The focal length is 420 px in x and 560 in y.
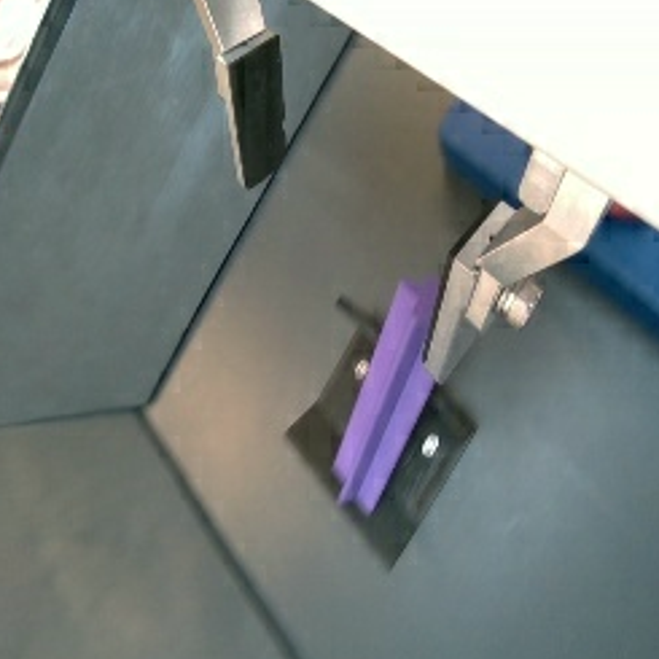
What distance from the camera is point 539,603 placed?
0.317 metres

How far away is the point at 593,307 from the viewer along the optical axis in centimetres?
32.2

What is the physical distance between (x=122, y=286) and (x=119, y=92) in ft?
0.461

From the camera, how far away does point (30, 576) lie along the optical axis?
37.2cm

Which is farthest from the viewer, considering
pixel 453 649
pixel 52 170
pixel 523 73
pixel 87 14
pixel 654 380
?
pixel 52 170

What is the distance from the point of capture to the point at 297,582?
0.388 meters

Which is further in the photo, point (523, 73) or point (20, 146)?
point (20, 146)

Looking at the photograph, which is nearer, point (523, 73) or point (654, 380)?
point (523, 73)

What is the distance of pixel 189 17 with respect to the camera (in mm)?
378

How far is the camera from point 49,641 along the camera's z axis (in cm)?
35.1

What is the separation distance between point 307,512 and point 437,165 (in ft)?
0.871

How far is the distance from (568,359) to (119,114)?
421 mm

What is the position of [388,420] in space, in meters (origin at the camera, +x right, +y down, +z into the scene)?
(0.041, 0.048, 0.295)

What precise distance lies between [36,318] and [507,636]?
19.02 inches

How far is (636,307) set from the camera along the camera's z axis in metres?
0.290

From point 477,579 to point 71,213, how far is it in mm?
441

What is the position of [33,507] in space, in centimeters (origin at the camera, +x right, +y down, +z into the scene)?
(-28.9, 13.0, 40.2)

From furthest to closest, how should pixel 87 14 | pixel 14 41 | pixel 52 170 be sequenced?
pixel 14 41, pixel 52 170, pixel 87 14

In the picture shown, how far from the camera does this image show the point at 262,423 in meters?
0.416

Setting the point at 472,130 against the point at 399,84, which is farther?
the point at 399,84

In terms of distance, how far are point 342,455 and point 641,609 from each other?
22.3 cm

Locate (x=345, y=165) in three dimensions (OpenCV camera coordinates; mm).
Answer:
(16, -120, 409)

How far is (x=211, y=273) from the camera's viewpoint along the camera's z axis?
44.3 cm
